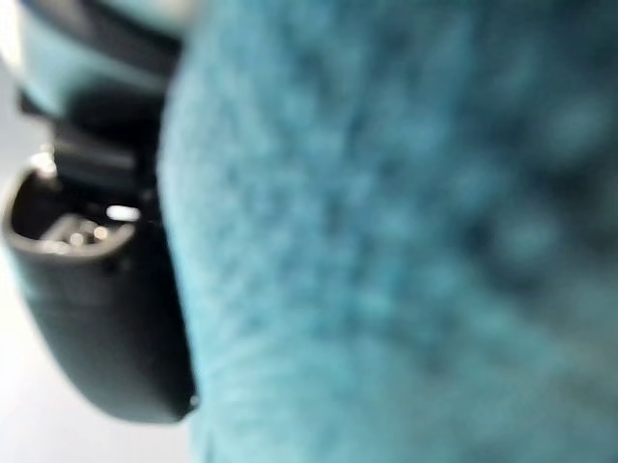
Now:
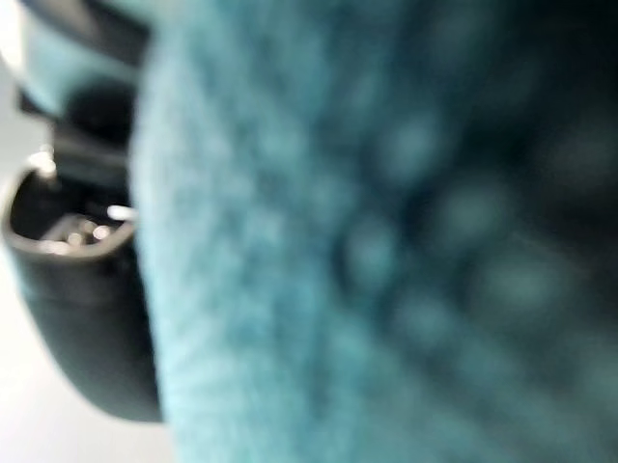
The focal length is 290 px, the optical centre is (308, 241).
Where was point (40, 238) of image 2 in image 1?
on the gripper
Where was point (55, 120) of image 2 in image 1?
on the gripper
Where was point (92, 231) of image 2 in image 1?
on the gripper
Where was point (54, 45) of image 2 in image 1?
on the gripper
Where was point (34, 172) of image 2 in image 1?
on the gripper
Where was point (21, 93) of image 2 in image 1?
on the gripper
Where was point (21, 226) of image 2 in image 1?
on the gripper
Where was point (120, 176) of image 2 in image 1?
on the gripper
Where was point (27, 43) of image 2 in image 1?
on the gripper
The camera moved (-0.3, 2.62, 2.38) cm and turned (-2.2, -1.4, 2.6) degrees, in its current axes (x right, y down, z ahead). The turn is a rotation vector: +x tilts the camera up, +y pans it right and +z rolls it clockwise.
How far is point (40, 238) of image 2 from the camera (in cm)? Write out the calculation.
In image 1: it moves with the camera, so can't triangulate
Depth by eye ≈ 6.0 cm
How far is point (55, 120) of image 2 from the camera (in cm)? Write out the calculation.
In image 1: it moves with the camera, so can't triangulate
Depth by eye ≈ 5.0 cm
